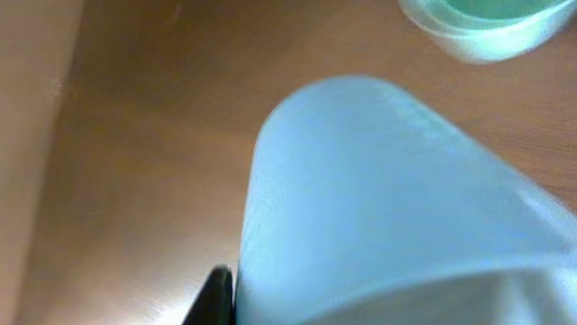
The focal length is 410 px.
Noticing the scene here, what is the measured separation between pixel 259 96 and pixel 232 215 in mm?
107

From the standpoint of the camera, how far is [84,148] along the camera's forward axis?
17.87 inches

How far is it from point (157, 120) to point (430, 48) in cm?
26.2

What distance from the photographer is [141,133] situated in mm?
414

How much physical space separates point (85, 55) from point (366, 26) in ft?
1.13

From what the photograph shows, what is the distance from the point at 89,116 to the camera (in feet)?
1.49

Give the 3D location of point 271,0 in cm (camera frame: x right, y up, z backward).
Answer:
(-1.5, 14.4, -35.4)

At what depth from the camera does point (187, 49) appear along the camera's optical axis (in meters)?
0.39

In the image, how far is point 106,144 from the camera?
0.44 m

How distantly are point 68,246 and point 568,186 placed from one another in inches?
18.64

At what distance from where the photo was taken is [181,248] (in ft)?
1.24

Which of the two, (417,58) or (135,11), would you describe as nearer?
(417,58)

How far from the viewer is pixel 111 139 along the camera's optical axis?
434mm

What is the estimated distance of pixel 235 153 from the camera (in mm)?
360

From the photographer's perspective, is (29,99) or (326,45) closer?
(326,45)

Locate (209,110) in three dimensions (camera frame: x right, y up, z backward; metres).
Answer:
(-0.075, 0.049, -0.376)

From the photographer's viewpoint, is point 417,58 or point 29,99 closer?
point 417,58
